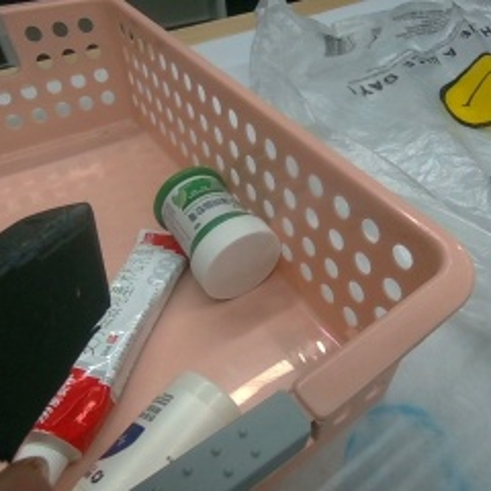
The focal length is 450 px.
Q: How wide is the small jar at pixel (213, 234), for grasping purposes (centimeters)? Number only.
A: 3.3
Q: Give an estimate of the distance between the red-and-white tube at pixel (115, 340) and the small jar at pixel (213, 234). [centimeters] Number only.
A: 5.8
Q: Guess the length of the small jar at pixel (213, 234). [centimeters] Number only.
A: 6.5
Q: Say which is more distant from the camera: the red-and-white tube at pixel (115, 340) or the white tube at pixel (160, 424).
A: red-and-white tube
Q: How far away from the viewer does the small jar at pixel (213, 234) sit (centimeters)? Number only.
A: 19.0
